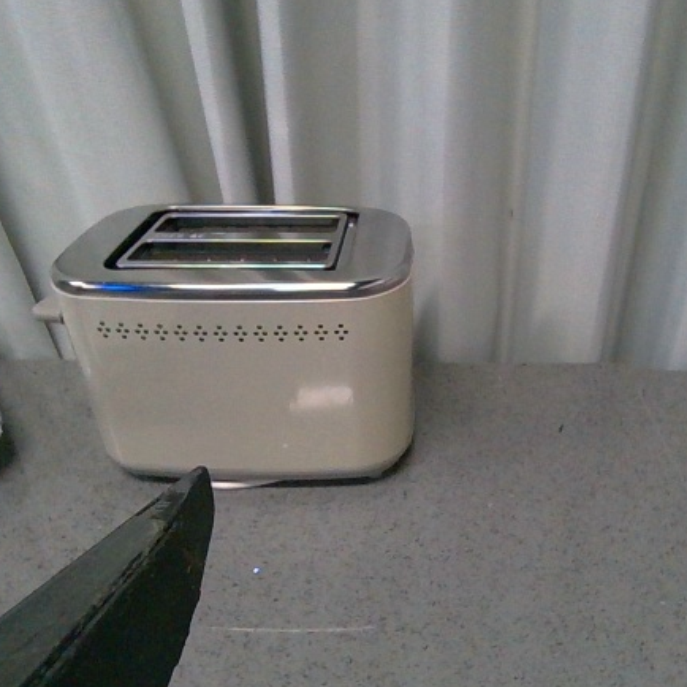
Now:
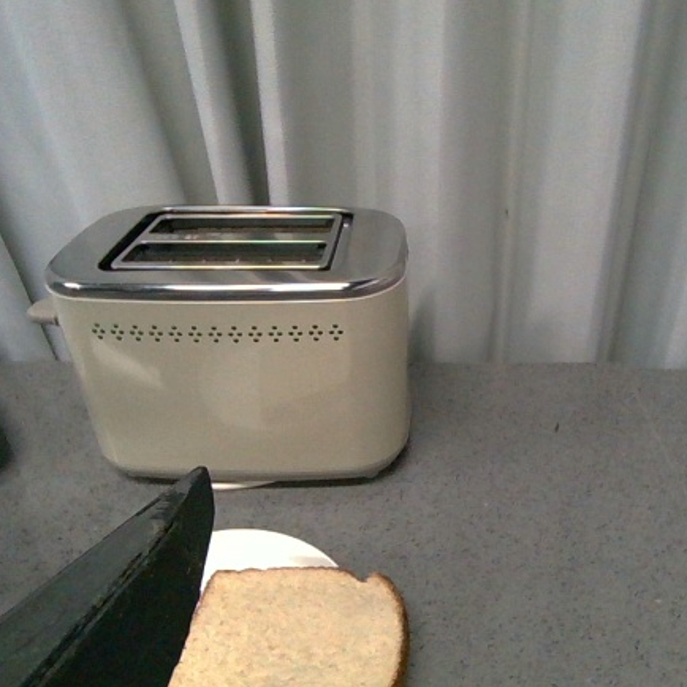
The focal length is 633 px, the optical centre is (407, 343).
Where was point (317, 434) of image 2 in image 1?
[321, 434]
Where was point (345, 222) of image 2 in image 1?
[351, 222]
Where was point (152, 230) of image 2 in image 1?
[158, 228]
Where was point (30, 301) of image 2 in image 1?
[35, 299]
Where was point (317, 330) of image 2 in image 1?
[322, 329]
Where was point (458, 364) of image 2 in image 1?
[462, 364]
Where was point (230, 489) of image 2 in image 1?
[234, 489]
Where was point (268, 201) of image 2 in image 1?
[273, 200]
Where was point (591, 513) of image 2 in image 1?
[595, 514]
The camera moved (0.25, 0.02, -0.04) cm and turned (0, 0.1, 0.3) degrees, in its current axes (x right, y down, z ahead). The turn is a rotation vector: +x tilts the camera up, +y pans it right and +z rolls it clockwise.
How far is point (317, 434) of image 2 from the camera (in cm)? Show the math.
Match in image 1: (321, 434)
Lens distortion: small
Without the rotation = (321, 434) rotated by (0, -0.1, -0.3) degrees = (320, 434)
Disparity in x = 320 - 317 = 3 px, too small to triangulate
Depth by eye ≈ 46.6 cm
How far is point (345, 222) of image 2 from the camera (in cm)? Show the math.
Match in image 1: (351, 222)
Lens distortion: small
Without the rotation = (351, 222) rotated by (0, -0.1, -0.3) degrees = (349, 222)
Disparity in x = 349 - 345 = 4 px, too small to triangulate
Depth by eye ≈ 50.9 cm
